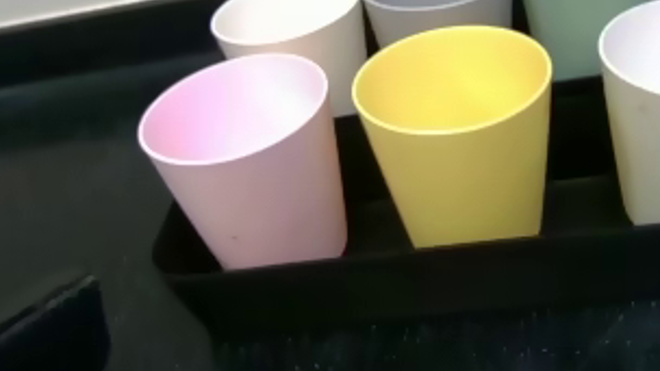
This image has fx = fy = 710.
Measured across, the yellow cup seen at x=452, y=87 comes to 0.065 metres.
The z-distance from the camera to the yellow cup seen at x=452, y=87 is 0.301 metres.
